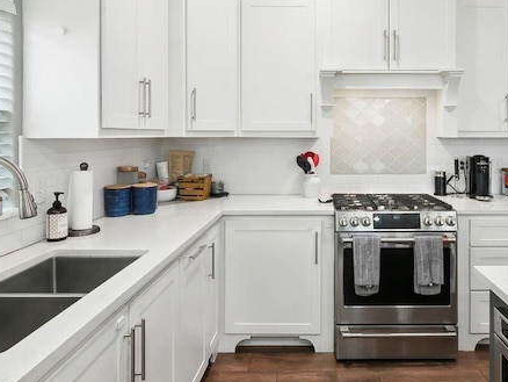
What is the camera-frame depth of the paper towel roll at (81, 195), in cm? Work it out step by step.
Edge pixels: (80, 168), (80, 230)
True size across the line of sight ≈ 28.4 cm
Size in the image = 230 - 168 = 62 px
Focal length ≈ 450 px
Depth = focal length * true size / size in the image = 450 * 28.4 / 62 = 206.1 cm
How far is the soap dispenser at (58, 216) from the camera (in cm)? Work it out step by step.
Edge pixels: (57, 191), (56, 241)
True size across the line of sight ≈ 21.8 cm
Size in the image = sqrt((57 - 56)^2 + (241 - 191)^2) = 50 px
Depth = focal length * true size / size in the image = 450 * 21.8 / 50 = 196.2 cm
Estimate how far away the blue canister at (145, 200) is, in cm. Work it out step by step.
Edge pixels: (144, 182), (144, 214)
True size across the line of sight ≈ 18.5 cm
Size in the image = 214 - 182 = 32 px
Depth = focal length * true size / size in the image = 450 * 18.5 / 32 = 260.2 cm
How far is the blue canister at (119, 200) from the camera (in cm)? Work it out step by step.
Edge pixels: (116, 184), (116, 217)
True size across the line of sight ≈ 18.5 cm
Size in the image = 217 - 184 = 33 px
Depth = focal length * true size / size in the image = 450 * 18.5 / 33 = 252.3 cm
